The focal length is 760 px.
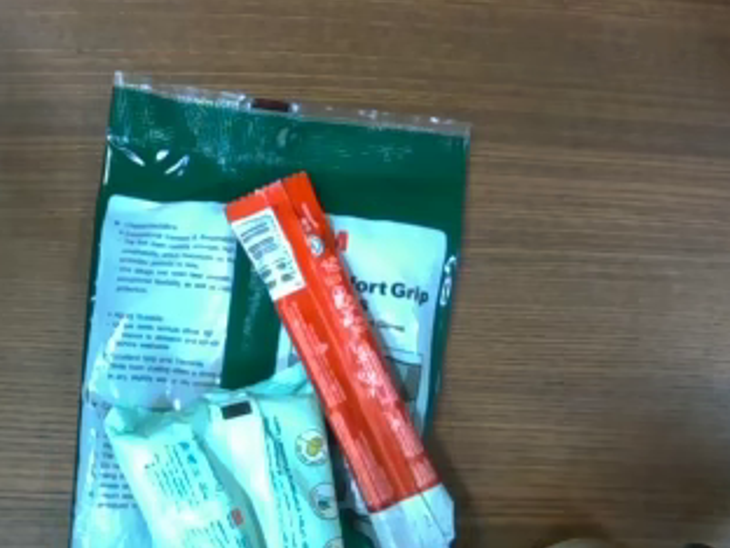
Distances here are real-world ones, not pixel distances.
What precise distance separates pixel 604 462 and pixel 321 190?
0.519ft

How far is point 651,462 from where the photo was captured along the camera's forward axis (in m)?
0.32

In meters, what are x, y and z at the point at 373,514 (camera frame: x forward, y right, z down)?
(0.265, 0.002, 0.084)

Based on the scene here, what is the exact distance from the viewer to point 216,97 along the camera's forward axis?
0.953 feet

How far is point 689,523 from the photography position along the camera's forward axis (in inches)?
12.65

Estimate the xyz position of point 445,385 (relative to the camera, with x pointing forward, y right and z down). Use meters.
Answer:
(0.307, 0.031, 0.045)

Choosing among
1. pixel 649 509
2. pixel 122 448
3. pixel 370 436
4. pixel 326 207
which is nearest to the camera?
pixel 122 448

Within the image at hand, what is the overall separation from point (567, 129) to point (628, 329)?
3.35 inches

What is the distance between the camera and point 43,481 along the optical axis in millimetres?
271

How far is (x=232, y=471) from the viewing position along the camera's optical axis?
250mm

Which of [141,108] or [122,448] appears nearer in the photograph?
[122,448]

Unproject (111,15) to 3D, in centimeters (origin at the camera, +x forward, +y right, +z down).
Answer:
(29.6, -10.0, -10.2)

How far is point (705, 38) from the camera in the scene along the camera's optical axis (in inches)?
13.60

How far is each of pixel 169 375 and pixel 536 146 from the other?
17.5 centimetres

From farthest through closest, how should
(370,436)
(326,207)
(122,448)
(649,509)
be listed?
(649,509), (326,207), (370,436), (122,448)

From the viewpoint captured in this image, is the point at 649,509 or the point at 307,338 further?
the point at 649,509

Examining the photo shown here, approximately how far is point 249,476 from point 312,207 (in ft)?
0.32

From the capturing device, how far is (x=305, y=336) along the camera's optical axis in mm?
270

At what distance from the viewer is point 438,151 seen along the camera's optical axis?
0.31 m

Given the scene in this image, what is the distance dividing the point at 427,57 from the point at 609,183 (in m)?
0.09

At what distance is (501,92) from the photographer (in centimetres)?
32.5

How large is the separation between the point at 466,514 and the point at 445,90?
170mm

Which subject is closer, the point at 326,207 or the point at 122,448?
the point at 122,448
